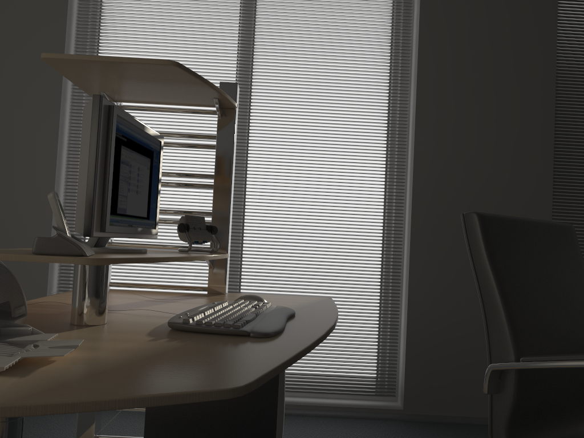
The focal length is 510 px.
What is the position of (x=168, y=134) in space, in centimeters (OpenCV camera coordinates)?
(-49, -34, 201)

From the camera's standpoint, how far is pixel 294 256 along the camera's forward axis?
2892mm

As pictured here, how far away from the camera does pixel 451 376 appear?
9.23ft

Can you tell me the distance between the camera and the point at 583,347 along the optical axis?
1.31 meters

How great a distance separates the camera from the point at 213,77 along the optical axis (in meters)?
3.05

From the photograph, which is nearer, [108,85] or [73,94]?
[108,85]

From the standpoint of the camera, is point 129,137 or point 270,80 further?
point 270,80

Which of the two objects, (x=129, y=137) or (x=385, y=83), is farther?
(x=385, y=83)

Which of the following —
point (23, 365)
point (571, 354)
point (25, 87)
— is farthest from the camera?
point (25, 87)

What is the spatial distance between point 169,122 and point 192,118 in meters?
0.20

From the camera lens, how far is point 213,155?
2.90m

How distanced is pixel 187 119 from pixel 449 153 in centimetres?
152

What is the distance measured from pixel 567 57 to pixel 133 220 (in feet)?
8.89

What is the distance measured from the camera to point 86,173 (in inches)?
52.2

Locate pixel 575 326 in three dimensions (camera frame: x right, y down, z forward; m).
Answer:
(0.74, 0.28, 1.32)

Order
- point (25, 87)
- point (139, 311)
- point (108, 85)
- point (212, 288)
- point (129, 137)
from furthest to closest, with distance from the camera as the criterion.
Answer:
1. point (25, 87)
2. point (212, 288)
3. point (108, 85)
4. point (129, 137)
5. point (139, 311)

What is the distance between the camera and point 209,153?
303cm

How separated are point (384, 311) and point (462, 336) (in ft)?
1.49

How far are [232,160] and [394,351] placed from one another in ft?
5.33

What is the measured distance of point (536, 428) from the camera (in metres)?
1.21

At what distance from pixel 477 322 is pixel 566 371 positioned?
5.33 feet

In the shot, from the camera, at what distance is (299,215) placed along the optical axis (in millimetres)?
3023

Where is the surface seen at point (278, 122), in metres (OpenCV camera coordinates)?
(-0.08, -0.58, 3.05)
